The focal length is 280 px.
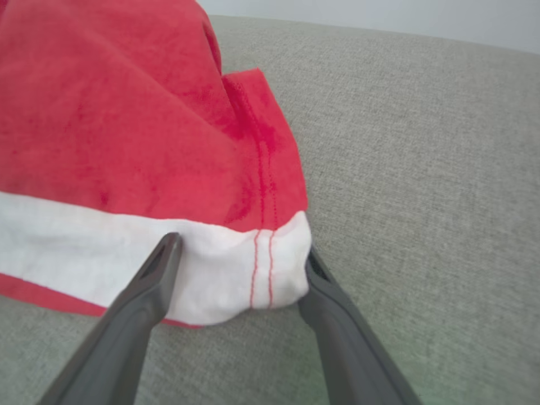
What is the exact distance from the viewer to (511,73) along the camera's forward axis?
18.4 centimetres

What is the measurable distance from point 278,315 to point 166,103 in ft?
0.301

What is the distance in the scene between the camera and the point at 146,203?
0.104m

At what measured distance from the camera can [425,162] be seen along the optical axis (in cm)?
13.5

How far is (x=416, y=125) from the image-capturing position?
0.491 feet

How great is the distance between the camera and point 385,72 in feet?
0.591

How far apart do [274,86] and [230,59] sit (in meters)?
0.047

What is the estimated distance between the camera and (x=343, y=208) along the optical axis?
12.0 cm

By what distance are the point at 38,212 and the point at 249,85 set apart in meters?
0.103

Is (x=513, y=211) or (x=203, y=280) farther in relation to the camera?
(x=513, y=211)

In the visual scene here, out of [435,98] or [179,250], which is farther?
[435,98]

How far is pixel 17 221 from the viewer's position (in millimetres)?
98

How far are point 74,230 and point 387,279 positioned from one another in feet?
0.386

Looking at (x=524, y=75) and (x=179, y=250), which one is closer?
(x=179, y=250)

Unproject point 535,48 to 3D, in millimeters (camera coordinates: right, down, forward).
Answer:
(204, -119, 225)

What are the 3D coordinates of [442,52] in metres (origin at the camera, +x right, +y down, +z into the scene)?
(0.116, -0.101, 0.196)

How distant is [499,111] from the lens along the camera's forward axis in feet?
0.524
